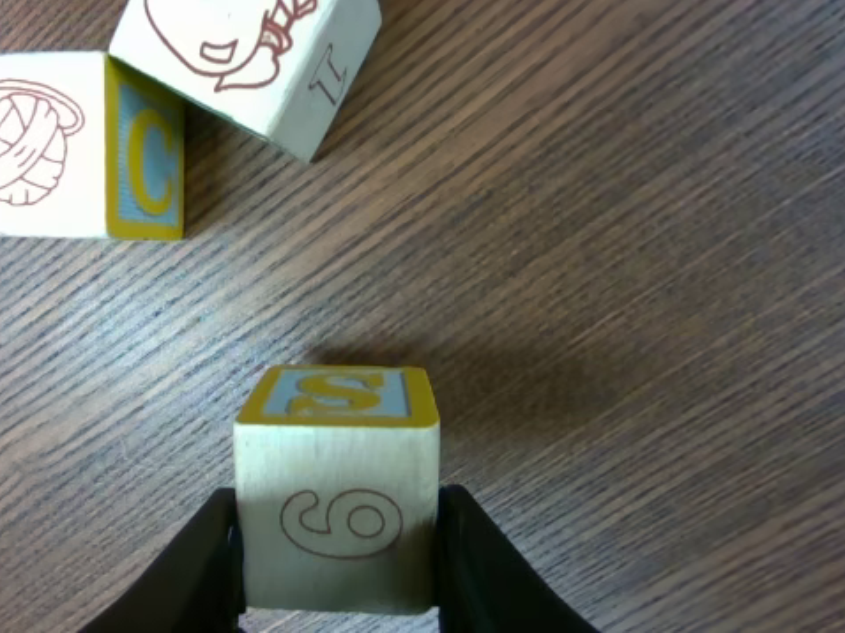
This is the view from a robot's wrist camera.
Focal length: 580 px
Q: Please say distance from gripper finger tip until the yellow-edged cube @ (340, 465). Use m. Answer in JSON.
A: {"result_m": 0.017}
